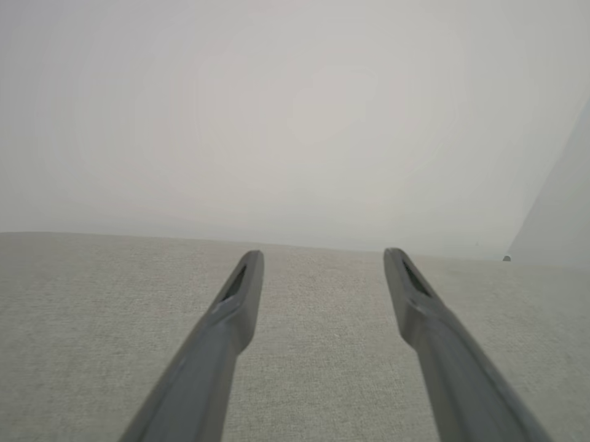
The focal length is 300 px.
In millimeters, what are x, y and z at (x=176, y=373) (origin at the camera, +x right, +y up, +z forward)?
(-24, -31, 62)

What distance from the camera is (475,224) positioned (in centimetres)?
65.7

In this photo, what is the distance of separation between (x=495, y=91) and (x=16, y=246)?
760 mm

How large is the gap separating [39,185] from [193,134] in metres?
0.25

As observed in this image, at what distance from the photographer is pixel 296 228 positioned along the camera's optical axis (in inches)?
23.31

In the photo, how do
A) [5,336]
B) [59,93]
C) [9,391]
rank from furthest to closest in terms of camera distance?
[59,93]
[5,336]
[9,391]

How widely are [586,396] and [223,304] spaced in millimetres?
354

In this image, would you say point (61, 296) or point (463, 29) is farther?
point (463, 29)

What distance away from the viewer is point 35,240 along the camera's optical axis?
0.37 meters

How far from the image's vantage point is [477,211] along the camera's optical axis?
25.32 inches

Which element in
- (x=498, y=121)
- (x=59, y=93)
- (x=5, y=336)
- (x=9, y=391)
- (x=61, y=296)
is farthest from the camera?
(x=498, y=121)

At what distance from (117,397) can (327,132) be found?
45.2 centimetres

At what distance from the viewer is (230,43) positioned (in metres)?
0.44

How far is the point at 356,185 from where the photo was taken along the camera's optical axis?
0.57 metres

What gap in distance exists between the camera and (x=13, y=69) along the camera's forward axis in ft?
1.39

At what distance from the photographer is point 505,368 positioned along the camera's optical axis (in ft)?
0.83

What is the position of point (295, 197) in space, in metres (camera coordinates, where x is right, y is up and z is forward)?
(0.002, 0.043, 0.564)

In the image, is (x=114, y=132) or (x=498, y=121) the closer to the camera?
(x=114, y=132)

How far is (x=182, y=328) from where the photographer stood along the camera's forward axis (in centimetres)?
25.9

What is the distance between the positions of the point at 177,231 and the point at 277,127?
255 mm

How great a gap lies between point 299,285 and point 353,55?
369 mm

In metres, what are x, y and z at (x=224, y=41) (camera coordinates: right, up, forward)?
(-0.098, 0.254, 0.441)

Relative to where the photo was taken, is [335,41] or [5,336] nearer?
[5,336]
